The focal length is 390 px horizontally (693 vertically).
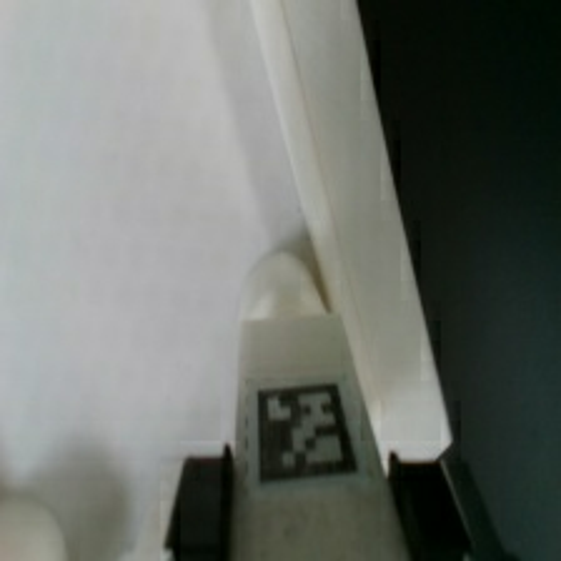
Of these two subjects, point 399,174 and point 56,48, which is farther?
point 399,174

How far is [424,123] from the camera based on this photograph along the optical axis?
154 mm

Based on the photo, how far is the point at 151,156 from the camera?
0.141 m

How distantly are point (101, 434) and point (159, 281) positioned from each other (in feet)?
0.134

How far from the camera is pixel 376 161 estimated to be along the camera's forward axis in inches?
4.97

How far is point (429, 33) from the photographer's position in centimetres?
15.0

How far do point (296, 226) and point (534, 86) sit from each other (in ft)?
0.331

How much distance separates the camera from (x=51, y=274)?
0.142m

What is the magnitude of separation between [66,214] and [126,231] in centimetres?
2.0

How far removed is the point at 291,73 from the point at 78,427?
0.109m

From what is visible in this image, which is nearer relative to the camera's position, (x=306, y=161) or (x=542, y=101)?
(x=306, y=161)

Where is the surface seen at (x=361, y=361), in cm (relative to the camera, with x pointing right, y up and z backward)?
(2.7, -1.7, -13.6)

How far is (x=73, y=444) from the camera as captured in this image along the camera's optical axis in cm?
15.2

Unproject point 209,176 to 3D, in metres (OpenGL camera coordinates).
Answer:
(-0.028, 0.020, -0.144)

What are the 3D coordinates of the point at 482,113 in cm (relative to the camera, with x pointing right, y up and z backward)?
(7.8, 3.6, -15.7)

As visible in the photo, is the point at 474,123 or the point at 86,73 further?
the point at 474,123

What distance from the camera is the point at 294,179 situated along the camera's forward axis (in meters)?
0.148

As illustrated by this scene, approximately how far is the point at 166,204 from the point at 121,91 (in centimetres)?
2.6

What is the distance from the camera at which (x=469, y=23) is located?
0.496ft

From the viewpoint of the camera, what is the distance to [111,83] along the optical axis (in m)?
0.135

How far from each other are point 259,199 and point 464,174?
0.083 metres
